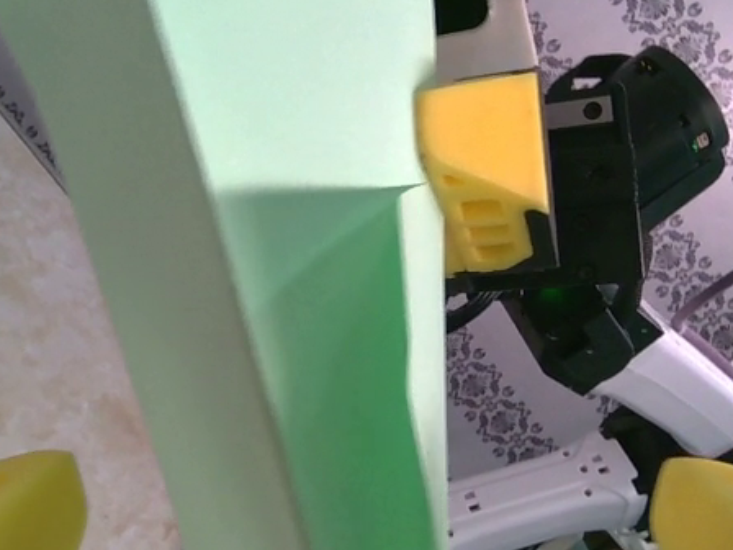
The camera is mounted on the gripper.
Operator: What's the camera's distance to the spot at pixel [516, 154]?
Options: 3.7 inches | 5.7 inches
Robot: 5.7 inches
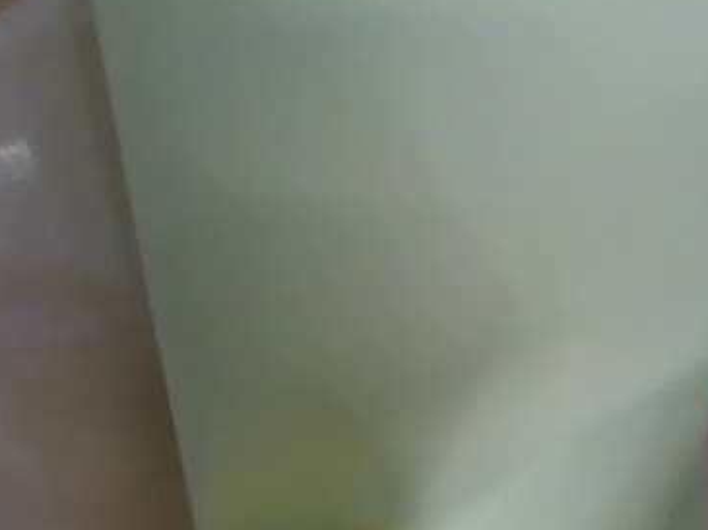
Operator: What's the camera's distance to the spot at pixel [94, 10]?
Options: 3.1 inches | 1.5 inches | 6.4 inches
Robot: 3.1 inches
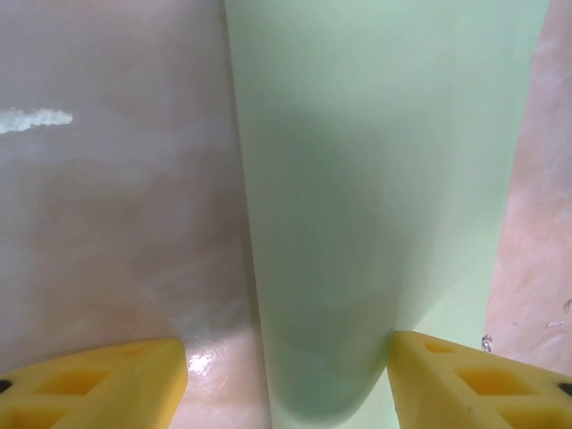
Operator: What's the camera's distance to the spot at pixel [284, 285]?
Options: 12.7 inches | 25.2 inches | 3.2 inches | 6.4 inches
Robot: 3.2 inches
